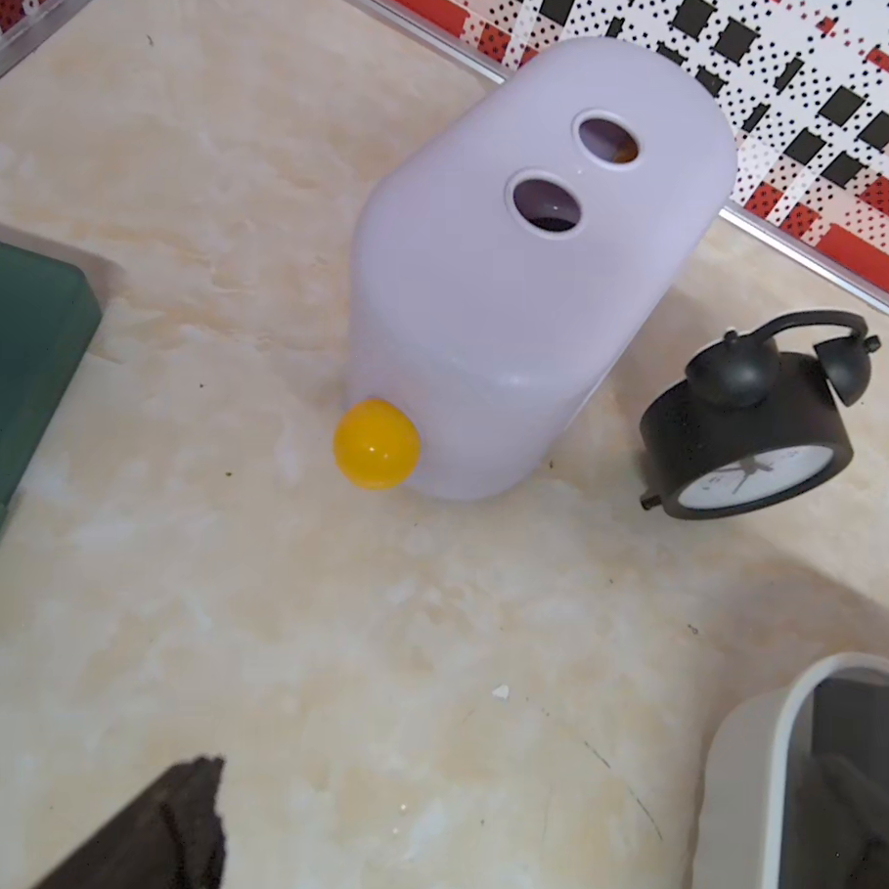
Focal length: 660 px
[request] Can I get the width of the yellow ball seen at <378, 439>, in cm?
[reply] 3.0 centimetres
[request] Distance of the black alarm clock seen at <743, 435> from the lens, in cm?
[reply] 27.0 centimetres
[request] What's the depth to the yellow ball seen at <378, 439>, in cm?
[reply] 22.8 centimetres
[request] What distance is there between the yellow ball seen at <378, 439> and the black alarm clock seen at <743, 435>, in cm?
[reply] 14.7 centimetres
